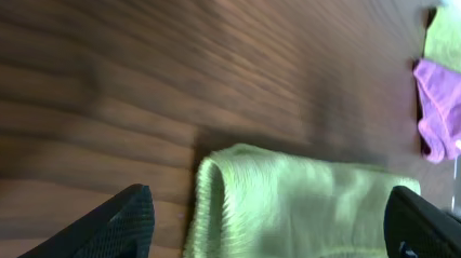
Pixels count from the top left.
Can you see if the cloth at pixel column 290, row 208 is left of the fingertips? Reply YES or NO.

NO.

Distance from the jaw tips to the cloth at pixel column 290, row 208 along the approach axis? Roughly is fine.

7 cm.

